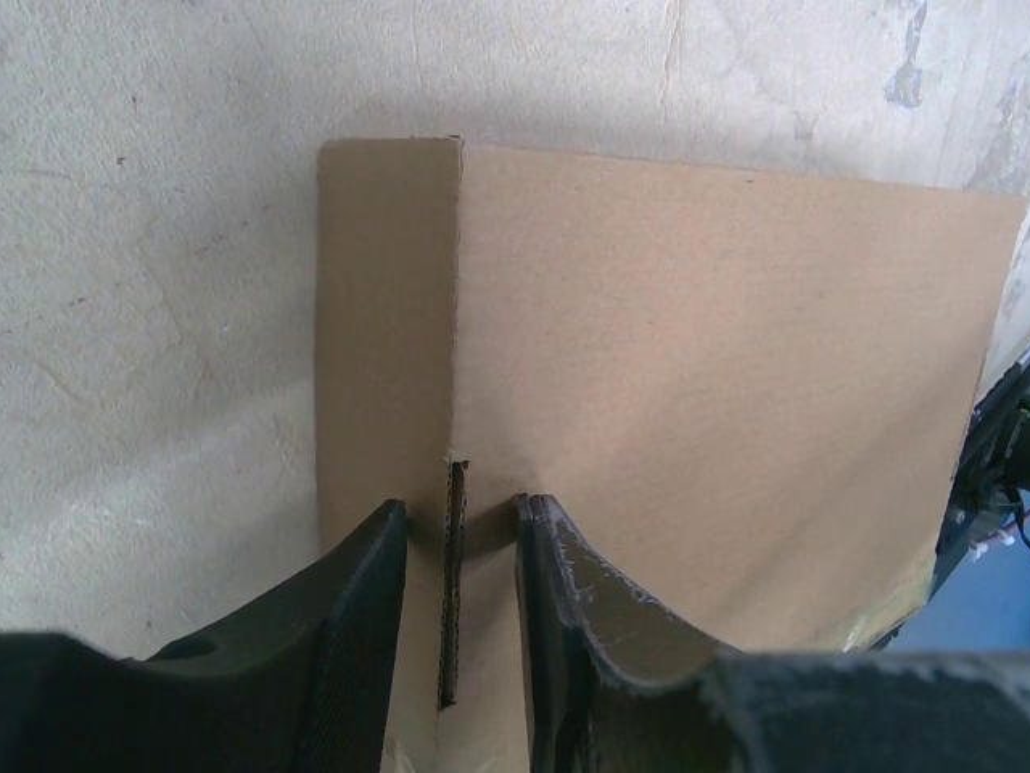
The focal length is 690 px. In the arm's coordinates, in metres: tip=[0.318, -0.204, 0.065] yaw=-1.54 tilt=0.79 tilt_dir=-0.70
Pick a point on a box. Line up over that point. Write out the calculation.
Box: pixel (665, 342)
Going straight down, the gripper lands at: (470, 505)
Gap right in the picture ~ 0.045 m
Gap up in the picture ~ 0.033 m
Picture right, in the arm's axes = (cos(yaw), sin(yaw)) = (cos(-1.54), sin(-1.54)) = (0.031, -1.000)
Picture up, in the arm's axes = (-sin(yaw), cos(yaw)) = (1.000, 0.031)
Move = gap right * picture right + gap up * picture up = 0.045 * (0.031, -1.000) + 0.033 * (1.000, 0.031) = (0.034, -0.044) m
New position = tip + move = (0.318, -0.204) + (0.034, -0.044) = (0.352, -0.248) m
Distance to move = sqrt(0.034**2 + (-0.044)**2) = 0.056 m
Lined up to begin with (within 0.02 m)? 0.056 >= 0.02, so no
